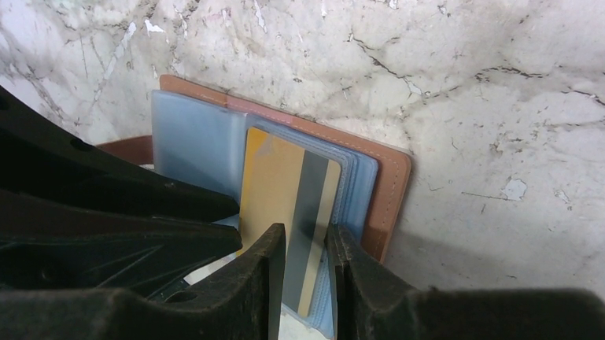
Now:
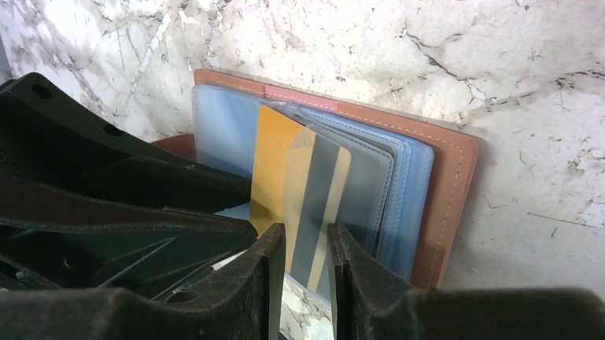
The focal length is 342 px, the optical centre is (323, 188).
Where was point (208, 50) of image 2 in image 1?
[173, 57]
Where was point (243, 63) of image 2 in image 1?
[207, 68]
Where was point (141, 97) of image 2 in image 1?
[105, 105]
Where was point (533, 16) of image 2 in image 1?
[454, 22]
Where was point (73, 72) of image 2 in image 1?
[32, 81]
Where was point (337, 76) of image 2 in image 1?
[294, 78]
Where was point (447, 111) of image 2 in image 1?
[390, 105]
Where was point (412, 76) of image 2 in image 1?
[359, 76]
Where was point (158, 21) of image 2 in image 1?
[123, 30]
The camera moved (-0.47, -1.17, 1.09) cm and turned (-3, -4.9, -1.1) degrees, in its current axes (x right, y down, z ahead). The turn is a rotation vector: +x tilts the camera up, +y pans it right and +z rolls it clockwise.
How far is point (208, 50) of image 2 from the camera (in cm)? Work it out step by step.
In image 1: (173, 57)
Lens distortion: small
Corrected for the turn = (173, 57) rotated by (3, 4.9, 1.1) degrees = (207, 38)
Shift in y = 38 - 50 = -12 px
Pixels from centre = 38 - 188 = -150 px
Depth = (focal length * move down - pixels from centre * move ahead) / shift = (342 * (-1.17) - (-150) * 1.09) / (-12) = (-400.14 - (-163.5)) / (-12) = -236.64 / (-12) = 19.7 cm
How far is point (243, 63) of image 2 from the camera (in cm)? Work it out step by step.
In image 1: (207, 68)
Lens distortion: small
Corrected for the turn = (207, 68) rotated by (3, 4.9, 1.1) degrees = (239, 49)
Shift in y = 49 - 63 = -14 px
Pixels from centre = 49 - 188 = -139 px
Depth = (focal length * move down - pixels from centre * move ahead) / shift = (342 * (-1.17) - (-139) * 1.09) / (-14) = (-400.14 - (-151.51)) / (-14) = -248.63 / (-14) = 17.8 cm
